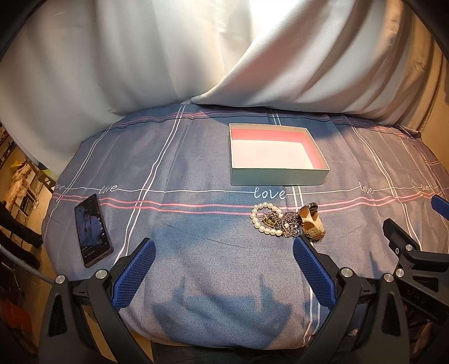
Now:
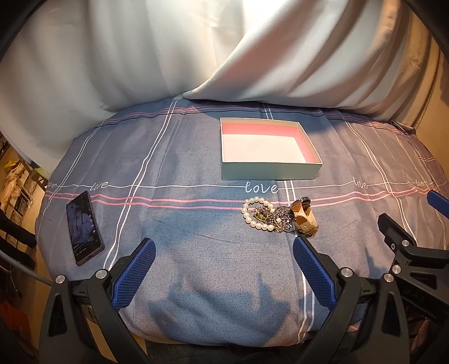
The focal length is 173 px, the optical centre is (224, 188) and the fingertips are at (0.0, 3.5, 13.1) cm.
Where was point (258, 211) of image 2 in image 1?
[266, 217]
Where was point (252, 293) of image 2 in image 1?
[260, 297]
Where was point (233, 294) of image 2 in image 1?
[241, 298]
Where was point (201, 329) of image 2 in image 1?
[209, 331]
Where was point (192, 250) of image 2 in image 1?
[202, 254]
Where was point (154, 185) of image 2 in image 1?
[164, 190]
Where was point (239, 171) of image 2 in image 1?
[248, 176]
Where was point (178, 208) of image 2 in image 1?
[188, 212]
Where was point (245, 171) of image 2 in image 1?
[254, 176]
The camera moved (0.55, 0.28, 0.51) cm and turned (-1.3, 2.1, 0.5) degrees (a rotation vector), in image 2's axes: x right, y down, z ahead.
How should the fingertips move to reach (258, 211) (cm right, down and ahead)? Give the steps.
Same point in image 1: (266, 217)
Lens distortion: small
Without the rotation = (266, 217) rotated by (1.3, -2.1, -0.5) degrees = (259, 212)
Parallax in x = 259 - 258 = 1 px, too small to triangulate
Estimated depth ≈ 28.5 cm
Right of the camera ≈ 5.8 cm
Down from the camera ≈ 3.9 cm
Offset = (right, down, depth) - fingertips = (5.8, 3.9, 28.5) - (0.0, 3.5, 13.1) = (5.8, 0.4, 15.4) cm
Is that point where the fingertips would close? no
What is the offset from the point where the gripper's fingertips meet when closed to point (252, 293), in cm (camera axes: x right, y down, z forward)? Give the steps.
Same point in image 1: (260, 297)
Lens distortion: too large to triangulate
Estimated depth ≈ 19.8 cm
Right of the camera ≈ 3.9 cm
Down from the camera ≈ 14.1 cm
Offset = (right, down, depth) - fingertips = (3.9, 14.1, 19.8) - (0.0, 3.5, 13.1) = (3.9, 10.6, 6.7) cm
Is that point where the fingertips would close? no
